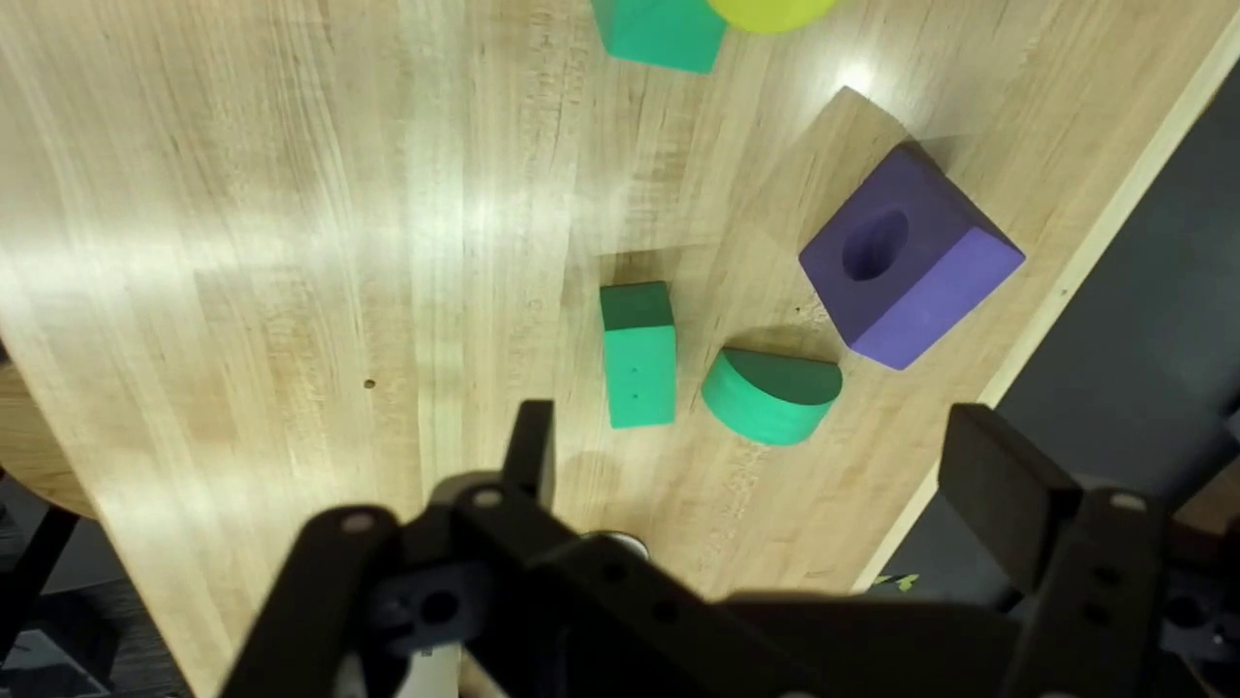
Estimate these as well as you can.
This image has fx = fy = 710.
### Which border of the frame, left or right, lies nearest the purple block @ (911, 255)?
right

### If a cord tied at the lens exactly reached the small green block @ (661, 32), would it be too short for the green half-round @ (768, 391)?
yes

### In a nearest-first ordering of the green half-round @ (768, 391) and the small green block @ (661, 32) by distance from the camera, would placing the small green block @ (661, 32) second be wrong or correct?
wrong

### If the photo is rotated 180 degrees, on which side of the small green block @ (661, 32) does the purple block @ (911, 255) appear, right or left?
left

